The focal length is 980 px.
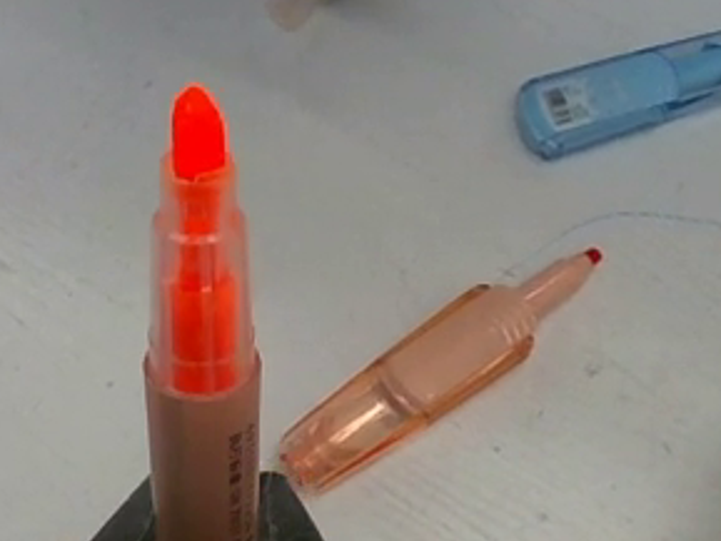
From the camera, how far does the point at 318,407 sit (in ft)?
0.975

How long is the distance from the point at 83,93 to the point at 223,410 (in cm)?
28.4

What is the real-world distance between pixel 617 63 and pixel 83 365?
19.9 cm

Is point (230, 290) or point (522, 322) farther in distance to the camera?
point (522, 322)

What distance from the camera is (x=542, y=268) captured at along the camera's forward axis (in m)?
0.320

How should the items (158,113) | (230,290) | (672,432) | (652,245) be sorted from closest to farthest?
(230,290) → (672,432) → (652,245) → (158,113)

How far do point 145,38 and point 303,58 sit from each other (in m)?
0.058

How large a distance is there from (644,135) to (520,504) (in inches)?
5.11

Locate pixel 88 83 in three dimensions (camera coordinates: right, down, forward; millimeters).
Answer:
(-98, -67, 352)

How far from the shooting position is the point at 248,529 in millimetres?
102

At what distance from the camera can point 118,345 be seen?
314mm

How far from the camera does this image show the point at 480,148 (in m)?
0.337

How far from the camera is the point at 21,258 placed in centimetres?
32.7

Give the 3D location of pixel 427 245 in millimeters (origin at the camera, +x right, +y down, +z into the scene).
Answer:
(21, -7, 324)

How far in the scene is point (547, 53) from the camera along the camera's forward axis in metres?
0.350

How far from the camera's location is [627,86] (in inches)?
12.98

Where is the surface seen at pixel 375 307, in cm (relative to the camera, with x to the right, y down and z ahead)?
(0.4, 1.2, 31.6)

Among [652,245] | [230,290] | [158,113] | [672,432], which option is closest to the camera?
[230,290]

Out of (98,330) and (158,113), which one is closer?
(98,330)

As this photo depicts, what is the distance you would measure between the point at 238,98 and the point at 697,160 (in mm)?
154

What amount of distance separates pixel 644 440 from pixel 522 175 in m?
0.094

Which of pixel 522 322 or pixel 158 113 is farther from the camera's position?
pixel 158 113

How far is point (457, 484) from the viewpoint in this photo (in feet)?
0.963
